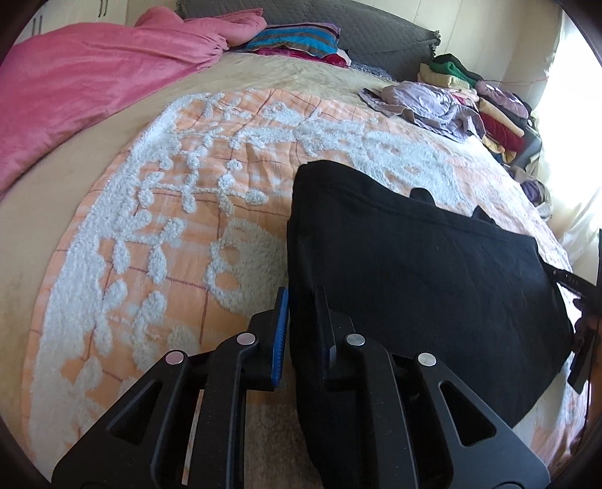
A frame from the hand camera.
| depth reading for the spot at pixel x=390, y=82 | 119.1cm |
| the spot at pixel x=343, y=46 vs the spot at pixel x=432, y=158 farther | The spot at pixel x=343, y=46 |
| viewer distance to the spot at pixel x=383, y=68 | 136.8cm |
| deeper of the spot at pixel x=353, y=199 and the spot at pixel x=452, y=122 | The spot at pixel x=452, y=122 |
